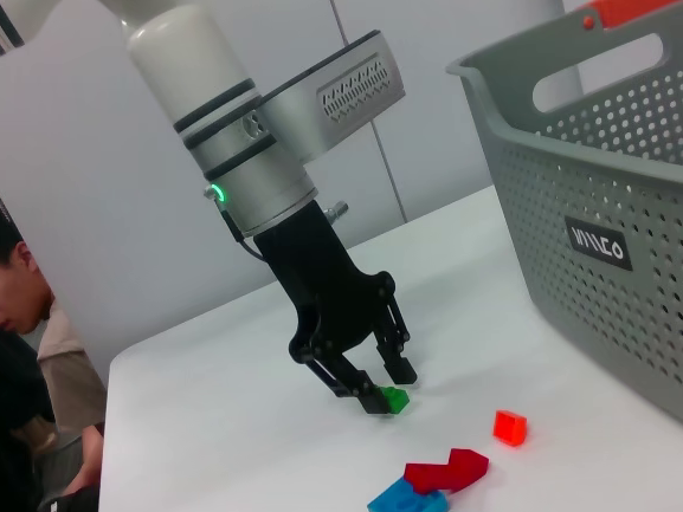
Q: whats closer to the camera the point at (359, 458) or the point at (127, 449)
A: point at (359, 458)
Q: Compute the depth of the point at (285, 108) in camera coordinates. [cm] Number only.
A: 40.4
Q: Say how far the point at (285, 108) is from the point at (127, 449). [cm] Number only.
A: 33.1
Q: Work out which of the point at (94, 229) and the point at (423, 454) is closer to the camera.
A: point at (423, 454)
